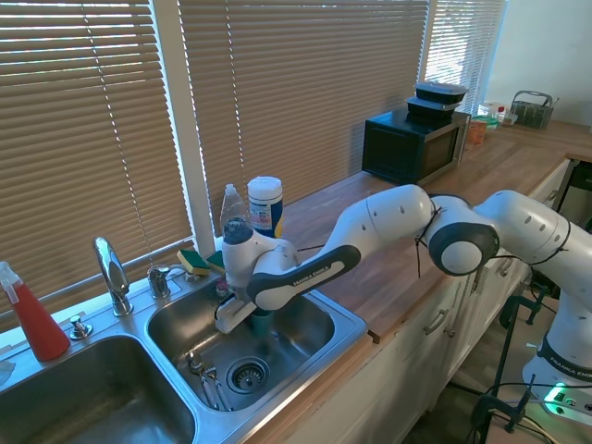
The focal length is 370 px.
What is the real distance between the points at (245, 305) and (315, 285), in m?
0.27
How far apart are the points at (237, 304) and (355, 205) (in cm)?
39.0
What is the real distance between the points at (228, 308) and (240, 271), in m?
0.11
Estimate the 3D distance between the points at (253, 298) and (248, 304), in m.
0.19
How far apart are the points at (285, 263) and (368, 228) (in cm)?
20.5
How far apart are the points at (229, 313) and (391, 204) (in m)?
0.47
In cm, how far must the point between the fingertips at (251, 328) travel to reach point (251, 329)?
1.9
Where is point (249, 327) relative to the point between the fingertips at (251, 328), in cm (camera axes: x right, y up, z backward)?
-0.2, 0.9, 2.4
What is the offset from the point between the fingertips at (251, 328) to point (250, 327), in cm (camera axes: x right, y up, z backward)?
0.1, 1.0, 2.6
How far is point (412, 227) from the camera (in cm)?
71.9
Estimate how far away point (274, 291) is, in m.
0.77
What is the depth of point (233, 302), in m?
0.91
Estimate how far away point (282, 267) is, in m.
0.81
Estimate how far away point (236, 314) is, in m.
0.94
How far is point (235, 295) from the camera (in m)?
0.92
